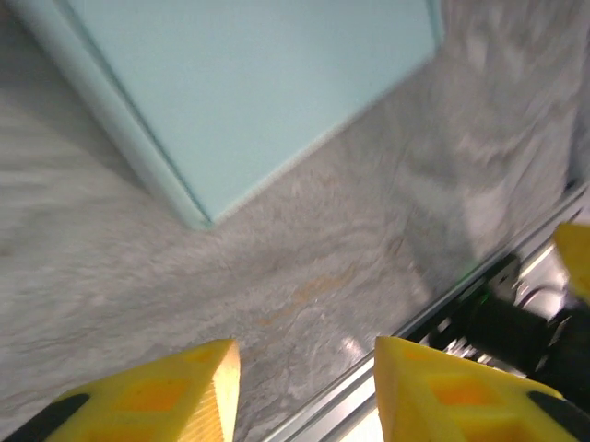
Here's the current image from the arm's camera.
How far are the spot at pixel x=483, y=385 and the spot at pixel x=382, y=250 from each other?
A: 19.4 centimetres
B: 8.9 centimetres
A
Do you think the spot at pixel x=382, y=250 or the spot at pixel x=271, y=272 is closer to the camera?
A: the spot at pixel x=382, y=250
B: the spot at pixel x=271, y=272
B
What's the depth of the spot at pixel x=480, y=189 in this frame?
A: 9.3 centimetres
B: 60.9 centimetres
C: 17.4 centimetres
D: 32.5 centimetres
D
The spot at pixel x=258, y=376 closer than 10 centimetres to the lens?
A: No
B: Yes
A
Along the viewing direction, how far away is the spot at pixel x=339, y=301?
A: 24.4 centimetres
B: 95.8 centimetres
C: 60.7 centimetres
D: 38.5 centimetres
A
